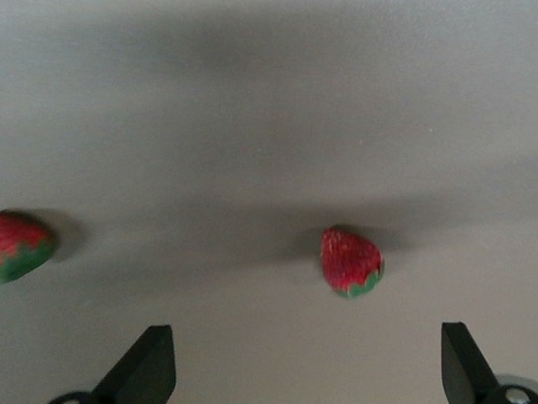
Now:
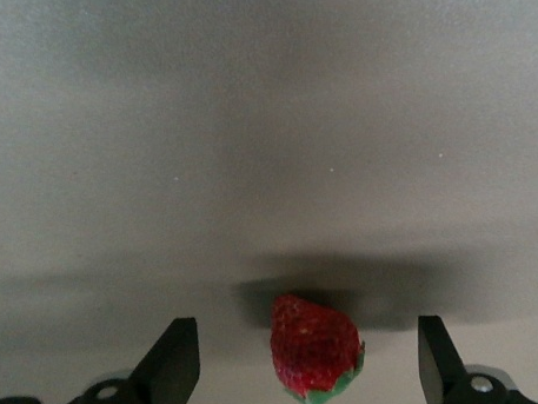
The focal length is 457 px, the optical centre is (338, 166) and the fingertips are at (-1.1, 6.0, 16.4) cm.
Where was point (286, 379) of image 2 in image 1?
[333, 279]
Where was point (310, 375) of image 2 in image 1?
[350, 274]
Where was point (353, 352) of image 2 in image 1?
[377, 263]
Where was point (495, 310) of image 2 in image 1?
[474, 232]
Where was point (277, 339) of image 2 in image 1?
[326, 256]
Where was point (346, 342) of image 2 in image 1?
[372, 257]
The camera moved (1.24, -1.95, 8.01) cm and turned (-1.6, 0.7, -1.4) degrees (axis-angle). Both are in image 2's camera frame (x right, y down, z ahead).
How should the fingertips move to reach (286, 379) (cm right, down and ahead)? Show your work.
Same point in image 1: (333, 279)
Lens distortion: small
Without the rotation = (333, 279) rotated by (1.6, -0.7, 1.4) degrees = (325, 265)
Shift in y = 265 - 379 = -114 px
Pixels from centre = 265 - 166 = 99 px
Depth = (focal length * move down - pixels from centre * move ahead) / shift = (457 * (-1.95) - 99 * 8.01) / (-114) = (-891.15 - 792.99) / (-114) = -1684.14 / (-114) = 14.8 cm
Right of the camera = (x - centre x) * depth / focal length = (286 - 338) * 14.8 / 457 = -1.7 cm
Down from the camera = (y - centre y) * depth / focal length = (379 - 166) * 14.8 / 457 = 6.9 cm
Offset = (right, down, depth) - fingertips = (-1.7, 6.9, 14.8) - (-1.1, 6.0, 16.4) = (-0.6, 0.9, -1.6) cm
Between the fingers? yes
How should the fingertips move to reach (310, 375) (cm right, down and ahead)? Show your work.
Same point in image 1: (350, 274)
Lens distortion: small
Without the rotation = (350, 274) rotated by (1.6, -0.7, 1.4) degrees = (342, 261)
Shift in y = 261 - 375 = -114 px
Pixels from centre = 261 - 166 = 95 px
Depth = (focal length * move down - pixels from centre * move ahead) / shift = (457 * (-1.95) - 95 * 8.01) / (-114) = (-891.15 - 760.95) / (-114) = -1652.1 / (-114) = 14.5 cm
Right of the camera = (x - centre x) * depth / focal length = (310 - 338) * 14.5 / 457 = -0.9 cm
Down from the camera = (y - centre y) * depth / focal length = (375 - 166) * 14.5 / 457 = 6.6 cm
Offset = (right, down, depth) - fingertips = (-0.9, 6.6, 14.5) - (-1.1, 6.0, 16.4) = (0.2, 0.6, -1.9) cm
Between the fingers? yes
